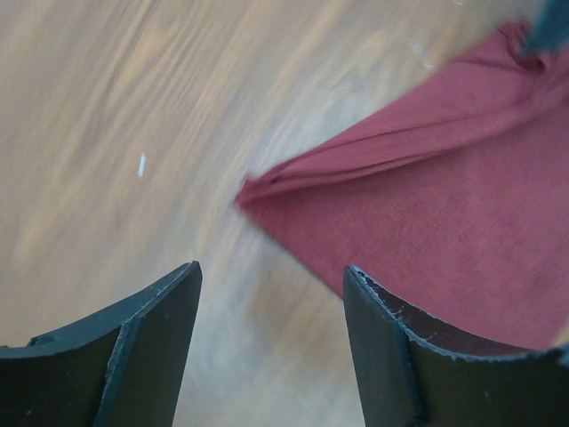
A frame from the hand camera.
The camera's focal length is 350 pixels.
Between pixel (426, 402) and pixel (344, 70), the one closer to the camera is pixel (426, 402).
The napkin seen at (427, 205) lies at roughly 10.2 inches from the camera.
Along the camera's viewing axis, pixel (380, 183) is 10.4 inches out.
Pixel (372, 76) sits 11.0 inches from the camera.
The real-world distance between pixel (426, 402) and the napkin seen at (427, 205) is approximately 8.4 inches.
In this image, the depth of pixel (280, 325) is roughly 10.0 inches.
